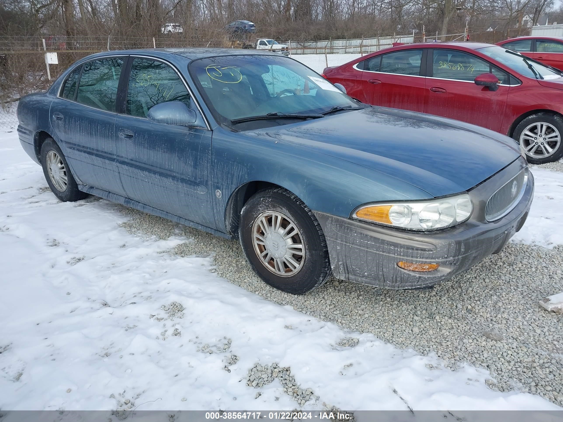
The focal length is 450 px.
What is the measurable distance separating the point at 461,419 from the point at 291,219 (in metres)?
1.42

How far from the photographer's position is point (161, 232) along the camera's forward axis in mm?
4188

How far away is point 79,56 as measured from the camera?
44.5 feet

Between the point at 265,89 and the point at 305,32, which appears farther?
the point at 305,32

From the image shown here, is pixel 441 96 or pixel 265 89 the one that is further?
pixel 441 96

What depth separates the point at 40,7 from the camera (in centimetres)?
1556

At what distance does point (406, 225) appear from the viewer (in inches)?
96.0

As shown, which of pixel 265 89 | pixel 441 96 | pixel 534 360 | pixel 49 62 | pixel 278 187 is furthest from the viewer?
pixel 49 62

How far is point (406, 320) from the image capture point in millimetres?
2775

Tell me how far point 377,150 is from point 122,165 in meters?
2.26

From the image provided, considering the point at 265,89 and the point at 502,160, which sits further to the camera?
the point at 265,89

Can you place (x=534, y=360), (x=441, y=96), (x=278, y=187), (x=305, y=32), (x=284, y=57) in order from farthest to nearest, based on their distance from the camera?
(x=305, y=32) → (x=441, y=96) → (x=284, y=57) → (x=278, y=187) → (x=534, y=360)

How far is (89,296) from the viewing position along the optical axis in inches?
123

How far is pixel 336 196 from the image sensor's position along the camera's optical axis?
8.46ft

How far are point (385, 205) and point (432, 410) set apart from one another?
104cm

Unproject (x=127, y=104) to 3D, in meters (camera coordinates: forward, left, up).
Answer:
(3.84, 1.32, 0.91)

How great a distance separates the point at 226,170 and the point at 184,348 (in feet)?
4.00

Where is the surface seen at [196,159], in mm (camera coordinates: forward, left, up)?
(3277, 623, 375)

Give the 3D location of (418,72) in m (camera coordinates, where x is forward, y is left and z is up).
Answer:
(6.50, -1.99, 2.01)

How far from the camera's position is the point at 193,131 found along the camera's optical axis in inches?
129

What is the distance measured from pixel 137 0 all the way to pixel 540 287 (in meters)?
17.4

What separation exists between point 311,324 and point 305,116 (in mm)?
1576

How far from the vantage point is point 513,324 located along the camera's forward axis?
2.69 meters
